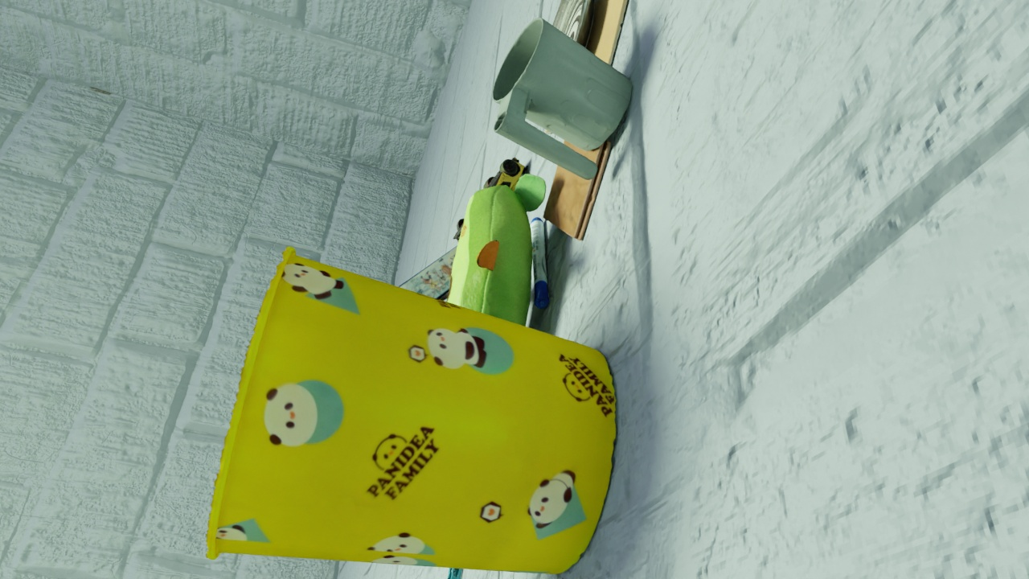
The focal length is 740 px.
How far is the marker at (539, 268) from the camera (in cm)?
82.2
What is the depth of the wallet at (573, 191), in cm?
75.0
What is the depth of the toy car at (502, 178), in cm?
102.5
